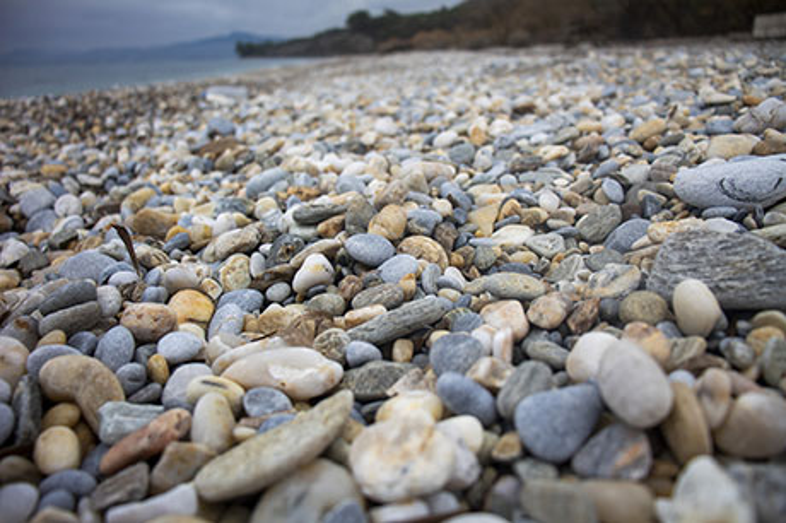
Not the length, the width: how wide is the beige pebble at [212, 423]? Measure in cm. Round it. Spell it out. -> two centimetres
Is the breadth of the dark grey stone at [557, 421] smaller than 9.2 centimetres? -> yep
What size is the smooth stone at [274, 452] along its longest edge? Measure in cm. Round it. Spell it out. -> eight centimetres
From end to end, how long is the brown pebble at [147, 440]? Measure in cm. Round it. Spell it out. -> five centimetres
